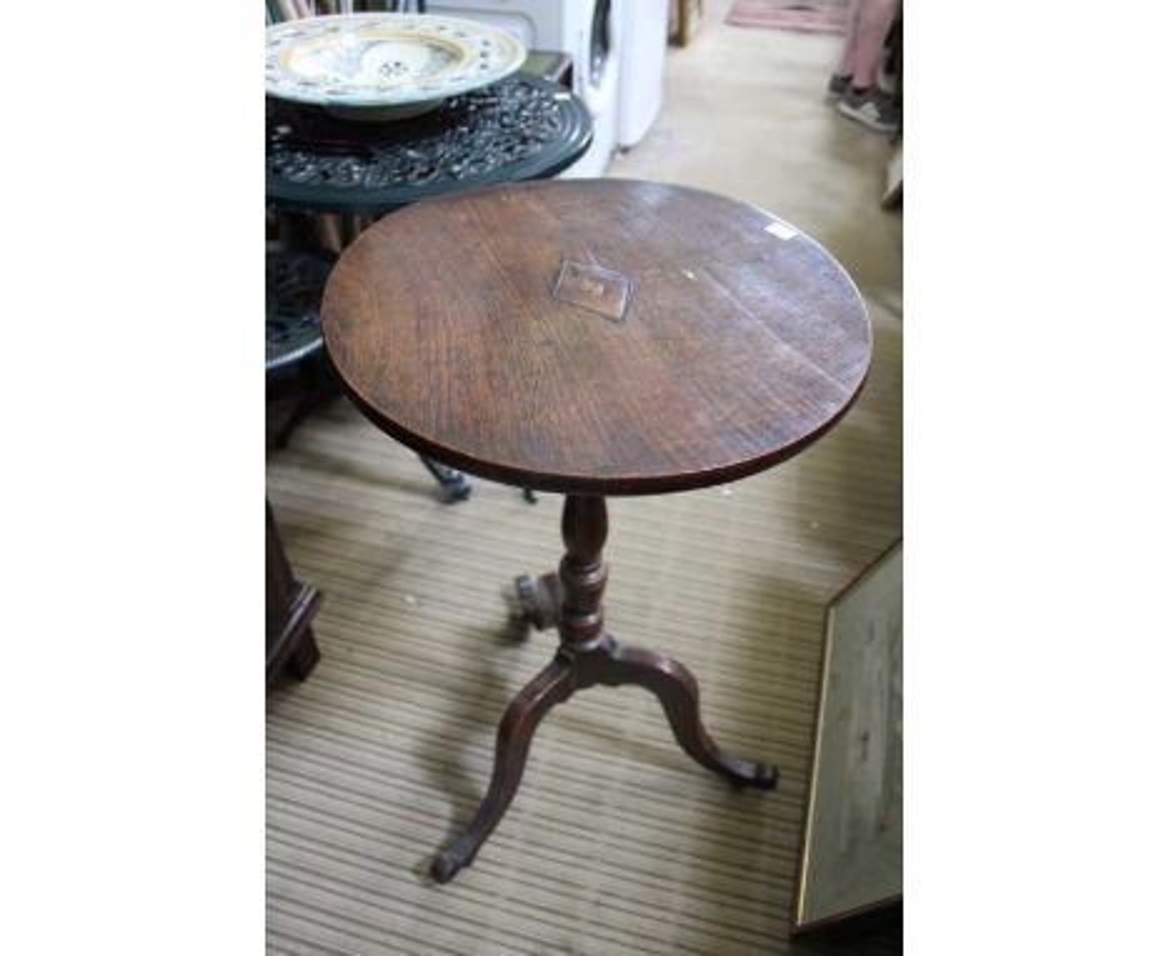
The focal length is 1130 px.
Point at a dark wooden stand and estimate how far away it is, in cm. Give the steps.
Position in the image: (594, 386)
Opposite edges: (469, 862), (594, 181)
Span in the image = sqrt((594 - 469)**2 + (862 - 181)**2) = 692 px
Real span ~ 66.7 cm
Depth = focal length * real span / span in the image = 1130 * 66.7 / 692 = 108.9 cm
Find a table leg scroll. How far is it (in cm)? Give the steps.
Position in the image: (506, 764)
Opposite edges: (444, 882), (561, 659)
Span in the image = sqrt((561 - 444)**2 + (882 - 659)**2) = 252 px
Real span ~ 30.5 cm
Depth = focal length * real span / span in the image = 1130 * 30.5 / 252 = 136.8 cm
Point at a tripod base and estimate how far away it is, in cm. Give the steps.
Position in the image: (559, 691)
Opposite edges: (431, 864), (696, 686)
Span in the image = sqrt((696 - 431)**2 + (864 - 686)**2) = 319 px
Real span ~ 38.9 cm
Depth = focal length * real span / span in the image = 1130 * 38.9 / 319 = 137.8 cm
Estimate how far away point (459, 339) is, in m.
1.06
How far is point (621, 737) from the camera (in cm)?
154.3
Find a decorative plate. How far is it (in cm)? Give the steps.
Position in the image: (384, 61)
Opposite edges: (266, 66), (524, 56)
Span in the image = sqrt((524 - 266)**2 + (66 - 56)**2) = 258 px
Real span ~ 35.3 cm
Depth = focal length * real span / span in the image = 1130 * 35.3 / 258 = 154.6 cm
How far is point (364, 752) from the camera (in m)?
1.52
